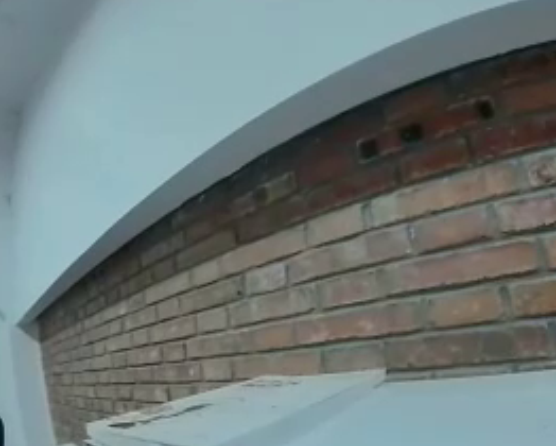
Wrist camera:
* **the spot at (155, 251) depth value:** 91.2 cm
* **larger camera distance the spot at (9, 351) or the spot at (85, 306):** the spot at (9, 351)
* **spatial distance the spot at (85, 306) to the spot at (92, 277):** 14.9 cm
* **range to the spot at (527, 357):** 33.3 cm
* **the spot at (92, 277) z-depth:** 121.2 cm
